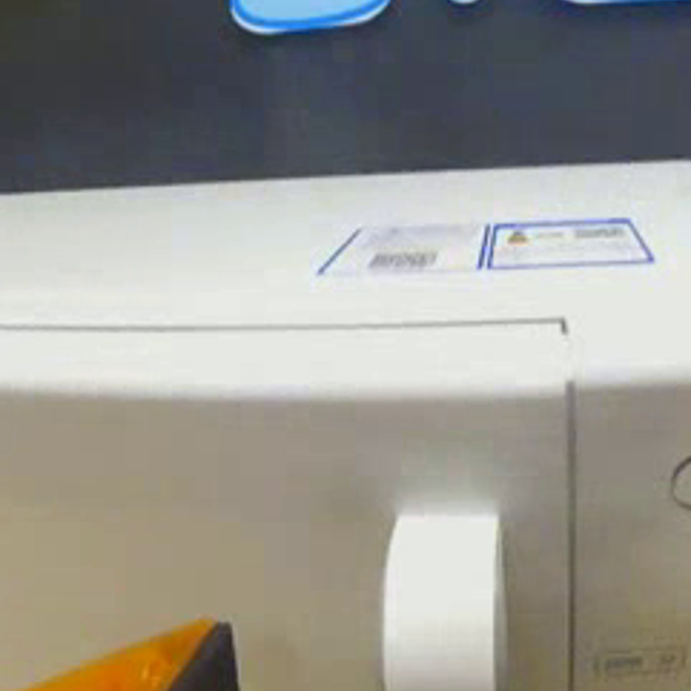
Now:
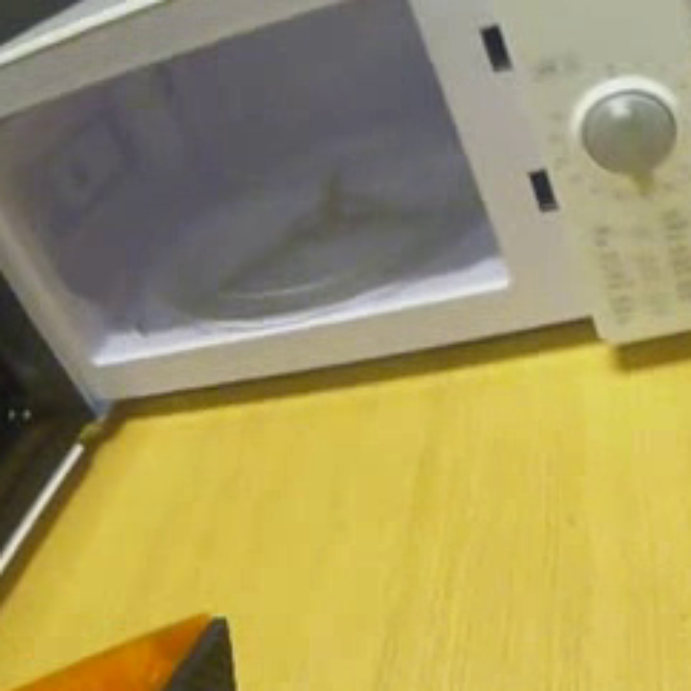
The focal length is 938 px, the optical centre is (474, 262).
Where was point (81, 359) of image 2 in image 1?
out of view
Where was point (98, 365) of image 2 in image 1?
out of view
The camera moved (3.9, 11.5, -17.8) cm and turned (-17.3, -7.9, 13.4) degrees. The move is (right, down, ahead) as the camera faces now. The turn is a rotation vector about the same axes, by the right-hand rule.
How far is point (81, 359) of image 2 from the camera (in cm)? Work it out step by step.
Match in image 1: out of view, so can't triangulate
Estimated depth ~ 51.8 cm
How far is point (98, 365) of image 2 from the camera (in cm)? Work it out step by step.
Match in image 1: out of view, so can't triangulate
Estimated depth ~ 51.8 cm
